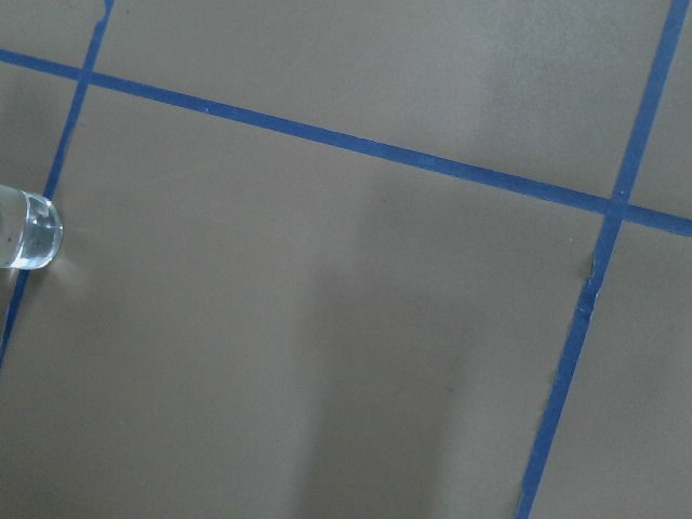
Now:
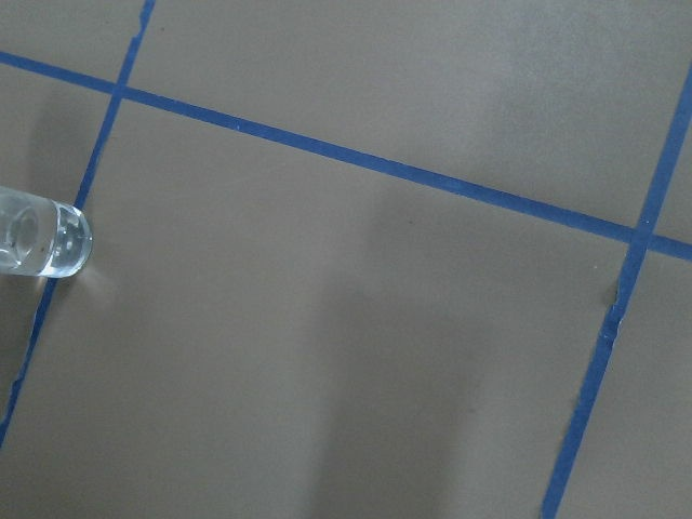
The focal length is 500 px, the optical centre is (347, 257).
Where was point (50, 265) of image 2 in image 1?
[20, 256]
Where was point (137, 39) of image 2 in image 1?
[102, 22]
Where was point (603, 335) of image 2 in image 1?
[580, 309]
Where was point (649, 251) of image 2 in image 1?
[624, 221]
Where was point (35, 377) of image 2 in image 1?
[10, 371]
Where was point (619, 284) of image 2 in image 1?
[595, 257]
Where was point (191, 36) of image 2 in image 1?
[157, 17]
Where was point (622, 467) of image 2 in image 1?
[602, 440]
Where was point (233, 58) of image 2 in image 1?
[199, 39]
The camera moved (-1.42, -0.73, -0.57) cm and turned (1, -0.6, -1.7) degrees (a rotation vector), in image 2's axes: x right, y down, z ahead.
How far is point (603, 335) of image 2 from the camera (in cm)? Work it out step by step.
In image 1: (580, 309)
Lens distortion: small
Corrected for the turn = (580, 309) rotated by (-1, 0.6, 1.7) degrees = (585, 325)
Parallax in x = 585 - 603 = -18 px
Pixels from centre = 585 - 347 = 238 px
Depth = (focal length * move right - pixels from centre * move ahead) / parallax = (500 * (-1.42) - 238 * (-0.57)) / (-18) = (-710 - (-135.66)) / (-18) = -574.34 / (-18) = 31.9 cm
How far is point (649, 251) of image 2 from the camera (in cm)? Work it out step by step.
In image 1: (624, 221)
Lens distortion: small
Corrected for the turn = (624, 221) rotated by (-1, 0.6, 1.7) degrees = (631, 238)
Parallax in x = 631 - 649 = -18 px
Pixels from centre = 631 - 347 = 284 px
Depth = (focal length * move right - pixels from centre * move ahead) / parallax = (500 * (-1.42) - 284 * (-0.57)) / (-18) = (-710 - (-161.88)) / (-18) = -548.12 / (-18) = 30.5 cm
